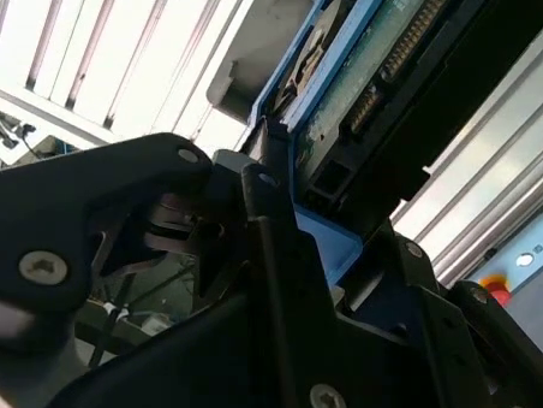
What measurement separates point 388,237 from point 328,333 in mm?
59

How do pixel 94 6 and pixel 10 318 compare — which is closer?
pixel 10 318

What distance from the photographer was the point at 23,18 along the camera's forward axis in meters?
0.433

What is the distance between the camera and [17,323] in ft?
0.207

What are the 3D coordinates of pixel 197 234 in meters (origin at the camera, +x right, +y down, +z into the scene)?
(-0.017, 0.007, 0.110)

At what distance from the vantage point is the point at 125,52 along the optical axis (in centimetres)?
44.7

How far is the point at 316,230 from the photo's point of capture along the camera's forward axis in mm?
126

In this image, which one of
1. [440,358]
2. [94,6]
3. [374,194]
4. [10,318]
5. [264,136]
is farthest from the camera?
[94,6]

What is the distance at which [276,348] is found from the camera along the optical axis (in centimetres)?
7.0

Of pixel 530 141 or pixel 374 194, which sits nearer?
pixel 374 194

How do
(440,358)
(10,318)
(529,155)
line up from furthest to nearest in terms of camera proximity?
(529,155), (440,358), (10,318)

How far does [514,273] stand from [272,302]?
528 mm

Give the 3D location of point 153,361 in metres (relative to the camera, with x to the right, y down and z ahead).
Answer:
(-0.016, 0.022, 0.066)

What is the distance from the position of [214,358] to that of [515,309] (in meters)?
0.582

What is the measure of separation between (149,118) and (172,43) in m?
0.081

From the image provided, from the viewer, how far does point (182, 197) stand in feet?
0.349

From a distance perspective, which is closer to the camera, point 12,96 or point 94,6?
point 94,6

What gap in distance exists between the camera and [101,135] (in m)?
0.493

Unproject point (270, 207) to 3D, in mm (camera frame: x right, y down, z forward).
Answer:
(0, 1, 104)

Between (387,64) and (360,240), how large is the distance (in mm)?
47

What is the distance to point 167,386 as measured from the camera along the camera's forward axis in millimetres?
64

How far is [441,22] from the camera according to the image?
10.7 cm

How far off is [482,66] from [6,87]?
48.1 centimetres
